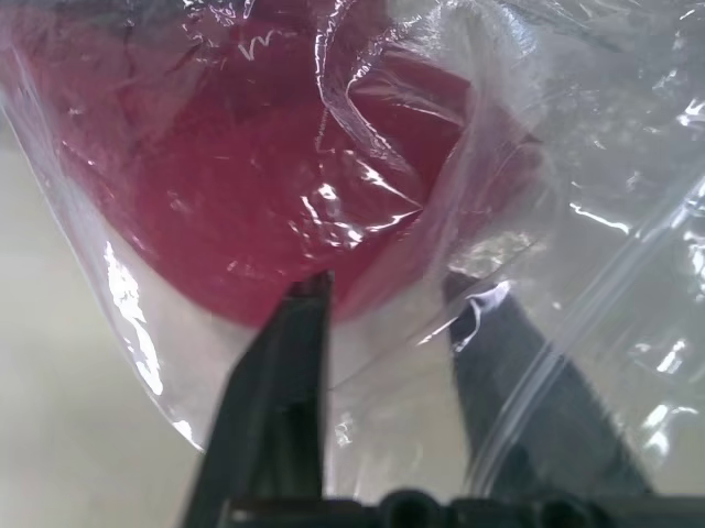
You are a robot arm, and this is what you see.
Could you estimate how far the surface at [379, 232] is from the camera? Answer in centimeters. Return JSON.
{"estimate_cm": 12.7}

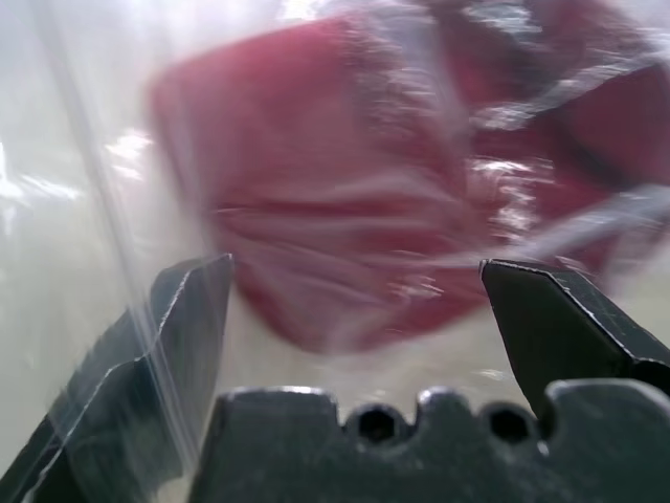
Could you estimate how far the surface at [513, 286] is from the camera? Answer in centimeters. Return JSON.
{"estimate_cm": 8.9}

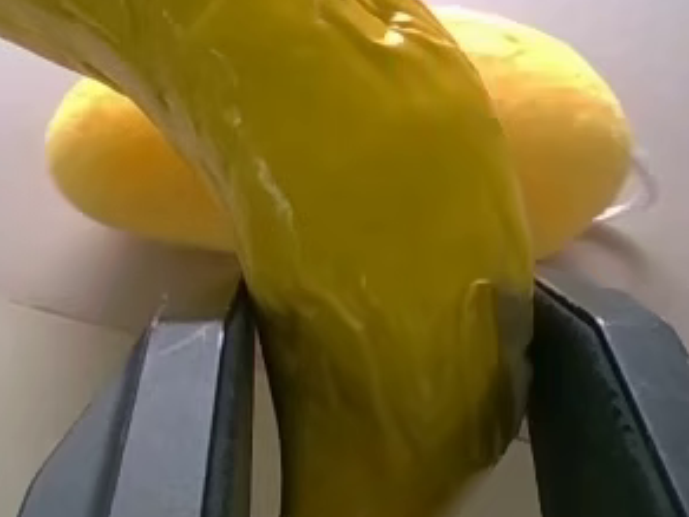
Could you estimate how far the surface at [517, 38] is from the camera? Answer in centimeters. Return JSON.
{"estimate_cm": 15.5}

